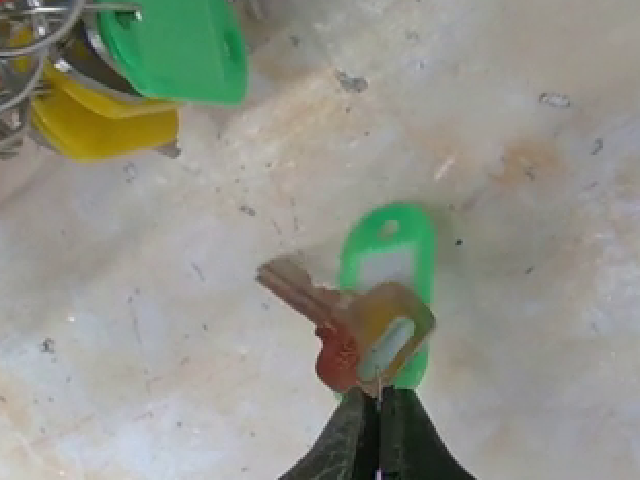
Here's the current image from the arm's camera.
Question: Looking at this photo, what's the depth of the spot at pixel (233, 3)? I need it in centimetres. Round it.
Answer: 18 cm

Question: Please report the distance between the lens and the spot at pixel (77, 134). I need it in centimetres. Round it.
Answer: 13 cm

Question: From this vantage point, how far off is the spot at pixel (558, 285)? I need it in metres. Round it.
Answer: 0.18 m

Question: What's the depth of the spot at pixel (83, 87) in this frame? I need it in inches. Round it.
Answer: 5 in

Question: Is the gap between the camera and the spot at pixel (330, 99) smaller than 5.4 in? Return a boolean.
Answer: false

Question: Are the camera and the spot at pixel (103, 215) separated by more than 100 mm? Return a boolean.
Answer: true

